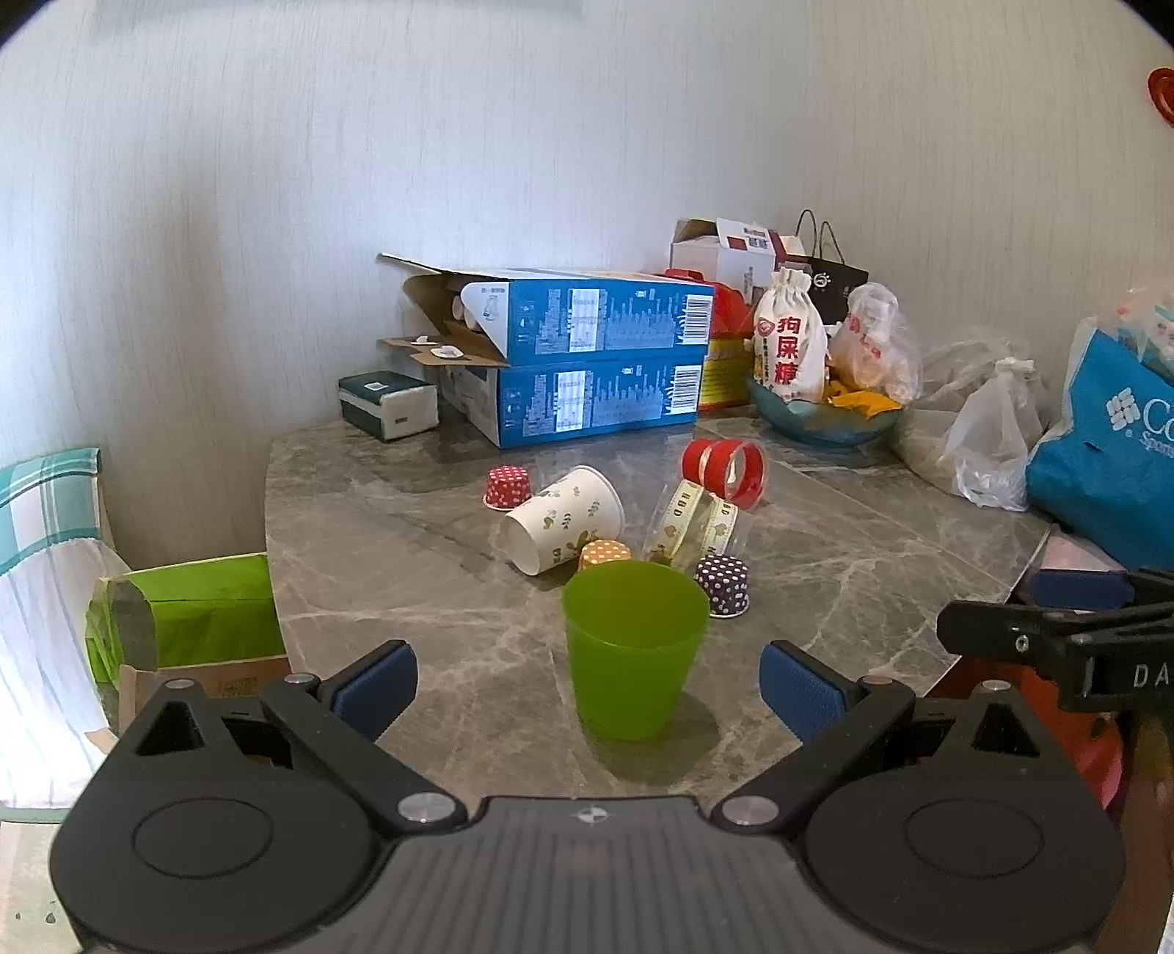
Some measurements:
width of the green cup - 6.4 cm
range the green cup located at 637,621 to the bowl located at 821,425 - 50.6 cm
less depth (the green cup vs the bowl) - the green cup
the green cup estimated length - 9.9 cm
